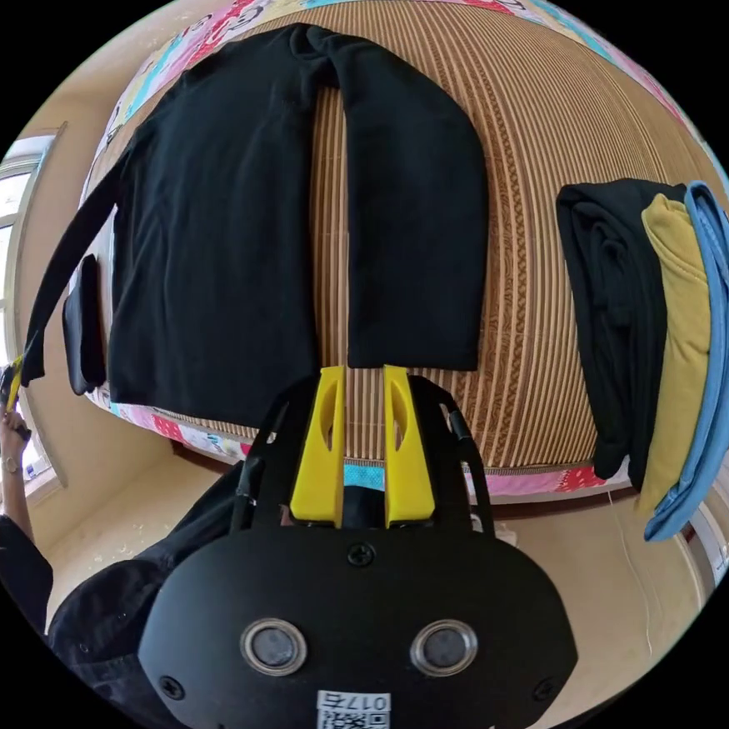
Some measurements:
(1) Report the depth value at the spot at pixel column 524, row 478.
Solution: 0.237m
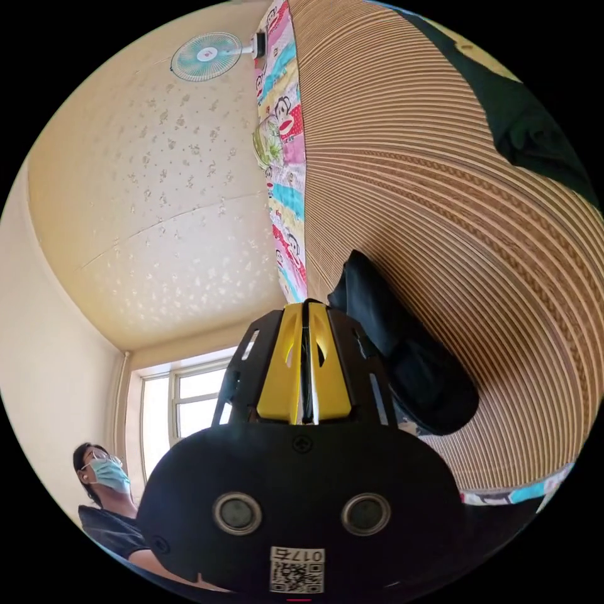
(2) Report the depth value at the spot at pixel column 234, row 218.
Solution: 1.167m
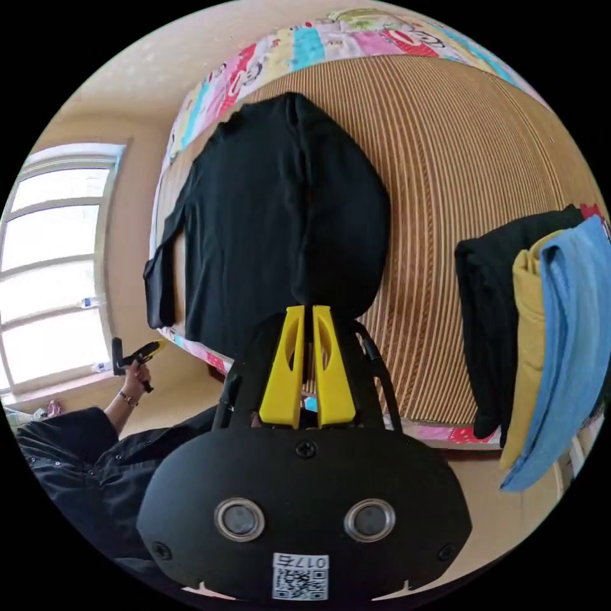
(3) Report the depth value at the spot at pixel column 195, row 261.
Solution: 0.450m
